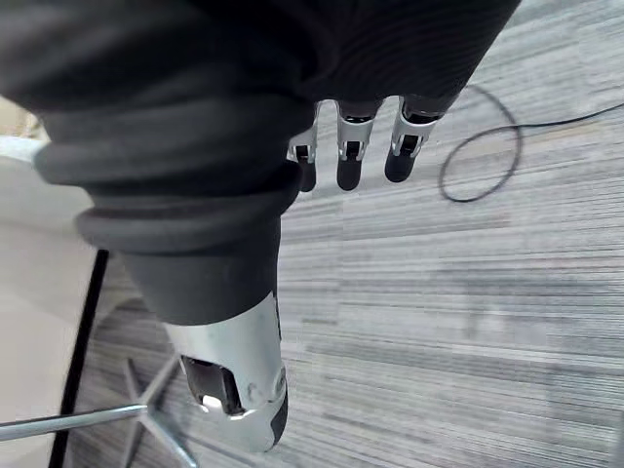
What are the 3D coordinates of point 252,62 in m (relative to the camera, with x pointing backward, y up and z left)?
(-0.043, 0.027, 0.008)

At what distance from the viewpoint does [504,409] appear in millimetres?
476

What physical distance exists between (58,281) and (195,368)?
4.600ft

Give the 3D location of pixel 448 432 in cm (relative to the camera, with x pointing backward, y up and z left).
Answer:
(-50.8, -32.3, -25.1)

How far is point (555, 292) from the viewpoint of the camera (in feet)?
1.583

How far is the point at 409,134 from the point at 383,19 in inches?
3.97

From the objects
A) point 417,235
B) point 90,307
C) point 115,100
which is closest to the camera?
point 115,100

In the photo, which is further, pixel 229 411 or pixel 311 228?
pixel 311 228

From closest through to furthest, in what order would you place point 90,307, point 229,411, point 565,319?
point 229,411
point 565,319
point 90,307

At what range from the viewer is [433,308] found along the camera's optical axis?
57.1 cm

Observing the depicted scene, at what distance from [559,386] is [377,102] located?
22.52 inches

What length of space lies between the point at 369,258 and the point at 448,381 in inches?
11.00

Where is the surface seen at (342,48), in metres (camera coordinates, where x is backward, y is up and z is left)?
(-0.055, 0.037, -0.007)

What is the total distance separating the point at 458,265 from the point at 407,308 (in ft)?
0.425

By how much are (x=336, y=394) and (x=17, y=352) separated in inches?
44.05

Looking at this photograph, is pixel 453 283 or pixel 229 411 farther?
pixel 453 283

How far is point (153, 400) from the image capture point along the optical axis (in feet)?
2.873

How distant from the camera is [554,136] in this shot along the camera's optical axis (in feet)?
1.740

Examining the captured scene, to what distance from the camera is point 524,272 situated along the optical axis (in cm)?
51.1

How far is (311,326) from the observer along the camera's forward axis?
70.3 centimetres

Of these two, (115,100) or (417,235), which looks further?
(417,235)

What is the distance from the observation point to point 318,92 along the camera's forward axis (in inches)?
2.50

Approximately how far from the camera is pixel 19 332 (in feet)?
3.321
